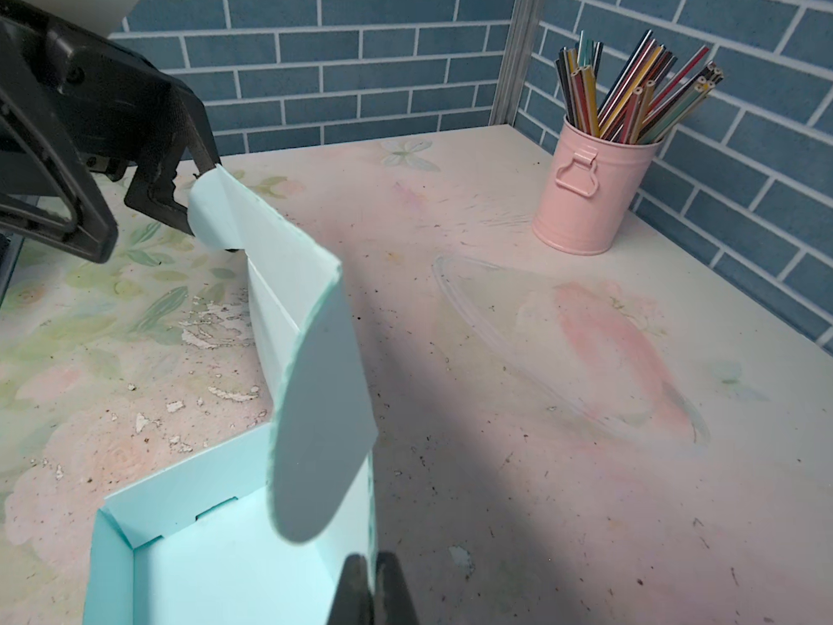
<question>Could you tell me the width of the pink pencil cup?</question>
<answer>roughly 8.4 cm</answer>
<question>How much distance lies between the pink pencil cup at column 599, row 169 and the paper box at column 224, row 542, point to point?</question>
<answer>roughly 44.5 cm</answer>
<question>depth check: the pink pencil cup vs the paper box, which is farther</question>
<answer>the pink pencil cup</answer>
